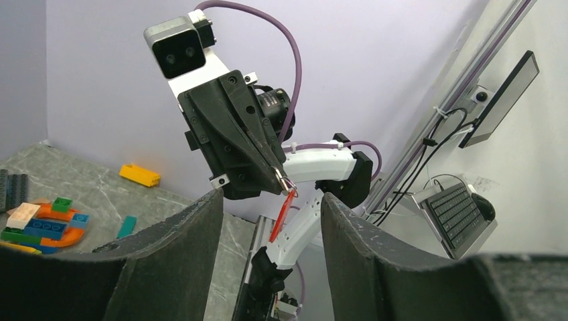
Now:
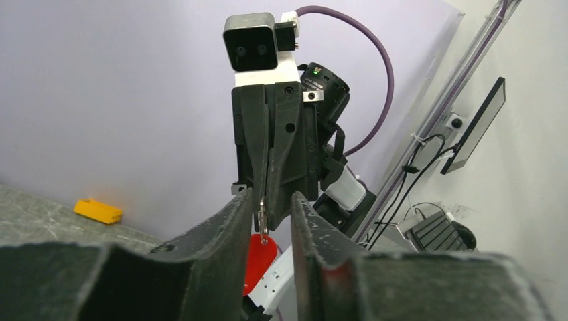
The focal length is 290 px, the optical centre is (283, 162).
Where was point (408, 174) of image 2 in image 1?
[428, 147]
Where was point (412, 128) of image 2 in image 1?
[435, 101]
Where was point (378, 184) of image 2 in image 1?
[398, 155]
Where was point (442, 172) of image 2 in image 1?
[460, 145]
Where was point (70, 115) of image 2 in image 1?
[112, 88]
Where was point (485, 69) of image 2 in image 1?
[522, 37]
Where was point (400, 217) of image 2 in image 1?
[418, 188]
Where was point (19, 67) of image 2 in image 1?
[67, 44]
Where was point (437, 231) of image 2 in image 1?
[454, 202]
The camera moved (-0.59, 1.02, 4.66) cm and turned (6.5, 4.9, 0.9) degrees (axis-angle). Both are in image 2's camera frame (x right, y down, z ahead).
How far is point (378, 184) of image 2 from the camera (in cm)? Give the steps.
Match in image 1: (398, 155)
Lens distortion: small
Corrected for the turn = (398, 155) rotated by (-6.5, -4.9, -0.9) degrees = (371, 186)
Disparity in x = 371 - 378 = -7 px, too small to triangulate
Depth by eye ~ 84.4 cm
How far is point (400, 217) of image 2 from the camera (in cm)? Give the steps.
Match in image 1: (418, 188)
Lens distortion: small
Corrected for the turn = (418, 188) rotated by (-6.5, -4.9, -0.9) degrees = (391, 218)
Disparity in x = 391 - 400 = -9 px, too small to triangulate
Depth by eye ~ 75.1 cm
